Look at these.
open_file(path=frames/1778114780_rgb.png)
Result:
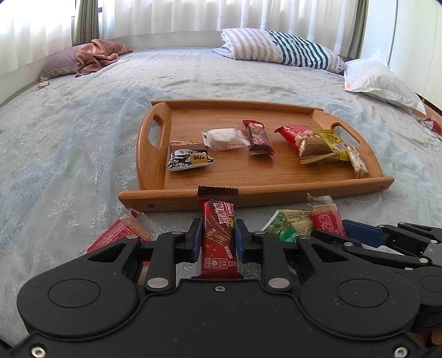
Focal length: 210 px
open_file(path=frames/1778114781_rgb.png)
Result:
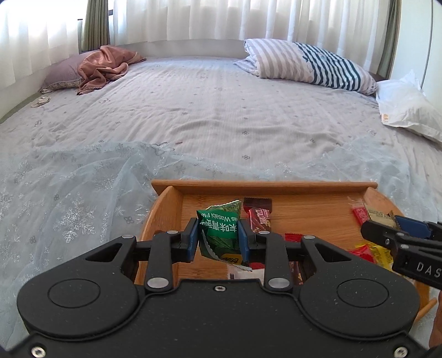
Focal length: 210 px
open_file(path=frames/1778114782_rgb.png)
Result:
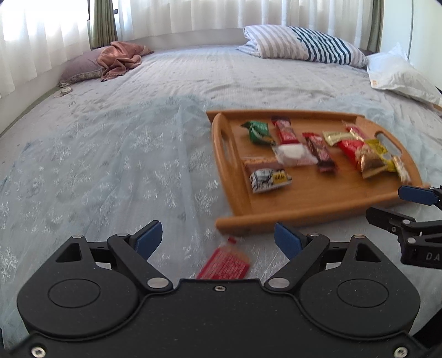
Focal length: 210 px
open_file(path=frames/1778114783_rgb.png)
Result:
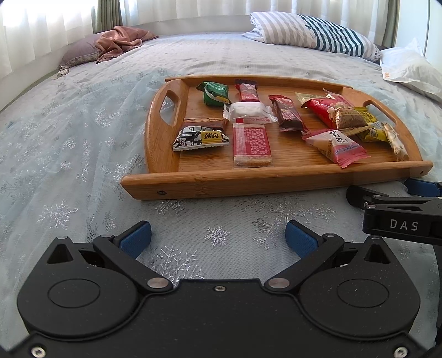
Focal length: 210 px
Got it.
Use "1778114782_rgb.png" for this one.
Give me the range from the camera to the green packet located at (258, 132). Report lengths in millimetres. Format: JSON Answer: {"answer_mm": 313}
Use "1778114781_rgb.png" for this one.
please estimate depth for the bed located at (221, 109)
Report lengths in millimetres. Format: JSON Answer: {"answer_mm": 537}
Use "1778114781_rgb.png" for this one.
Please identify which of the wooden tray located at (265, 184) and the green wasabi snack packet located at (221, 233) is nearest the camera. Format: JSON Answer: {"answer": "green wasabi snack packet"}
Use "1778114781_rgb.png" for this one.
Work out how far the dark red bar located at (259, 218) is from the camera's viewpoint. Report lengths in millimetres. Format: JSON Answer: {"answer_mm": 236}
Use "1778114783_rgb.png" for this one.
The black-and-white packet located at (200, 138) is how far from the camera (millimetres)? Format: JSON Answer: {"answer_mm": 197}
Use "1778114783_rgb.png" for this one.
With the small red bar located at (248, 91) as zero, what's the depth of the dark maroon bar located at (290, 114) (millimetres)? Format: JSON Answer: {"answer_mm": -45}
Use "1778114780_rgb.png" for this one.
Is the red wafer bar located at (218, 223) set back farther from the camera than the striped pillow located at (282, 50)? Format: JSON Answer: {"answer": false}
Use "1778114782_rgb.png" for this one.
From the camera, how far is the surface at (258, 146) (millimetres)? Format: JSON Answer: {"answer_mm": 324}
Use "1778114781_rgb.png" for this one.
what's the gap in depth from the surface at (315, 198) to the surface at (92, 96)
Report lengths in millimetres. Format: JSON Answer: {"answer_mm": 324}
